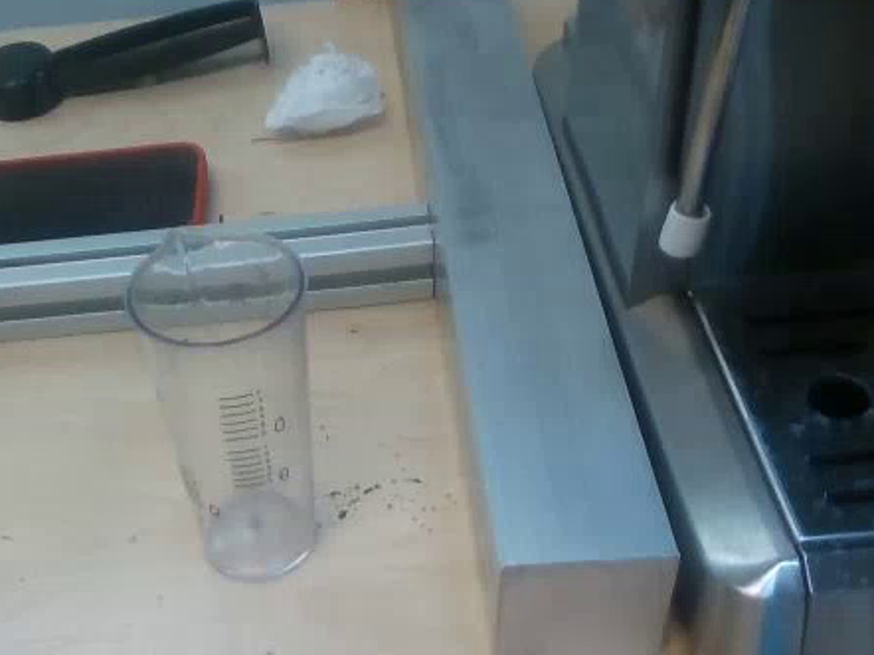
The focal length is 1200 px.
* **estimated width of the crumpled white tissue (cm):** 5
* **depth reading for the crumpled white tissue (cm):** 58
* **the aluminium rail or the thick metal bar in front:** thick metal bar
